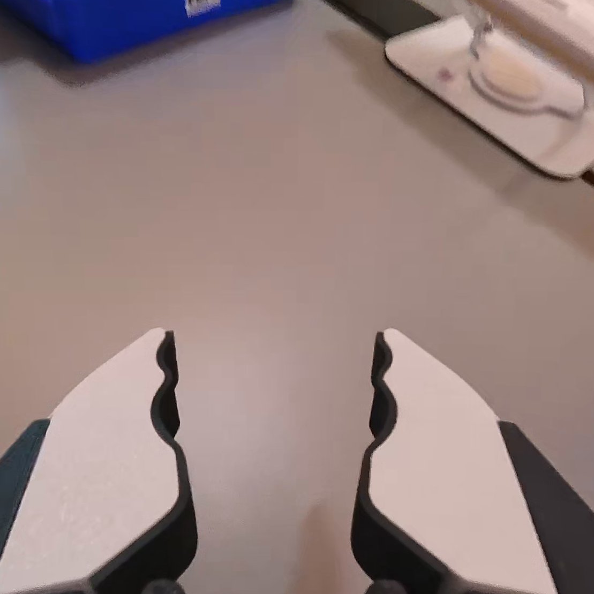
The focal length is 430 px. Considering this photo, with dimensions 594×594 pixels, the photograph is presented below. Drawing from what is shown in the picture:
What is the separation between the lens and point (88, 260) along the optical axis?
0.264 m

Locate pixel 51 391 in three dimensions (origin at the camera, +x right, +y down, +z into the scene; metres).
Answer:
(-0.127, 0.050, 0.211)

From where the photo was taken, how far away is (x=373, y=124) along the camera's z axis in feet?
1.333

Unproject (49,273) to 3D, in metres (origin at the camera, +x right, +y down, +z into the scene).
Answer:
(-0.148, -0.012, 0.254)

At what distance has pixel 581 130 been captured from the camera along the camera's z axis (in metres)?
0.458

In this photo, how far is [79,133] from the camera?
32.9 centimetres

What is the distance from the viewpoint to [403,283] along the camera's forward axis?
303 millimetres

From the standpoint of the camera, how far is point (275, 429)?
0.223 m

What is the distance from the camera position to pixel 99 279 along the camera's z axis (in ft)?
0.845

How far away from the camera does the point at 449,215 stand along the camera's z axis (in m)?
0.353

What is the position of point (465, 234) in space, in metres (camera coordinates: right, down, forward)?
(0.126, -0.043, 0.344)

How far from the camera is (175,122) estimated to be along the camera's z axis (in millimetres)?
358
